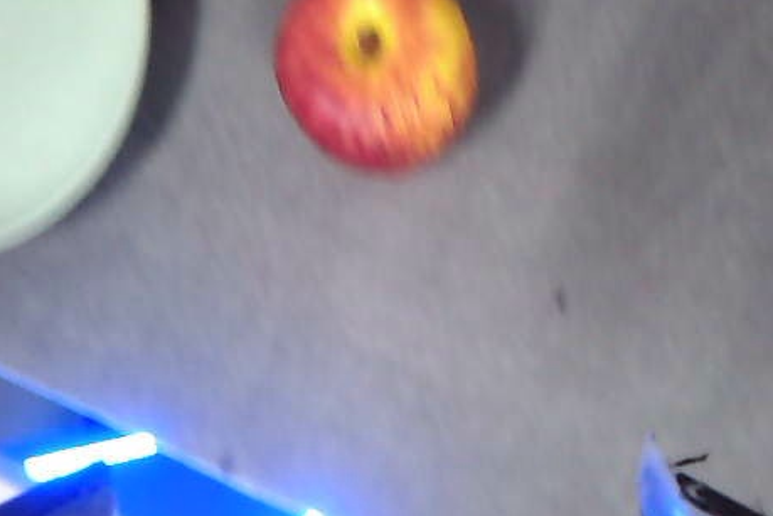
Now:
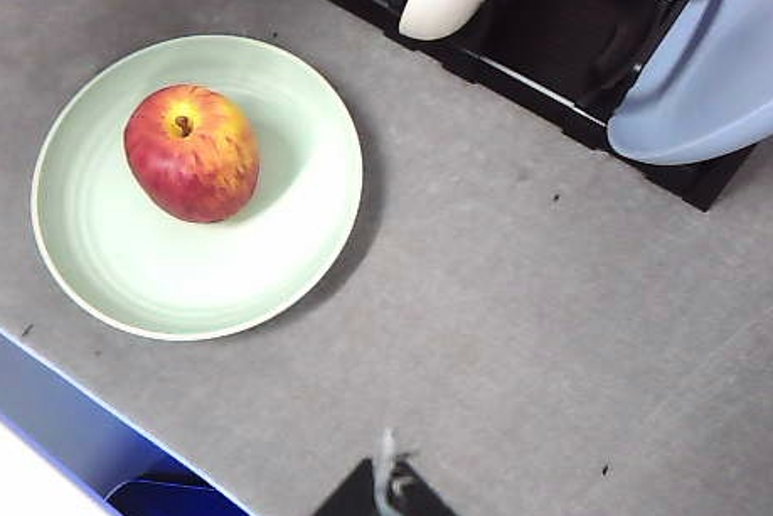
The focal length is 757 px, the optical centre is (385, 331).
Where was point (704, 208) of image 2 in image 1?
out of view
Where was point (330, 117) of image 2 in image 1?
out of view
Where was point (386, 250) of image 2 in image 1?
[222, 56]
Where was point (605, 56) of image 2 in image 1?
out of view
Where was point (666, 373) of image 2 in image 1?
[630, 151]
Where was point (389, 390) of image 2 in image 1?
[269, 253]
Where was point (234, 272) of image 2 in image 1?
[32, 136]
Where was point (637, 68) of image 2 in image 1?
out of view
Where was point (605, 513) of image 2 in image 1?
[567, 356]
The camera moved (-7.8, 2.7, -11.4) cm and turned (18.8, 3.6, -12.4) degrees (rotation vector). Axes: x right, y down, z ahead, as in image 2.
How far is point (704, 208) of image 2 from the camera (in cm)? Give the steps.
Same point in image 1: out of view, so can't triangulate
Depth by eye ≈ 45.4 cm
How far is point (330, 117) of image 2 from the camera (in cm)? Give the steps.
Same point in image 1: out of view, so can't triangulate
Depth by eye ≈ 46.8 cm
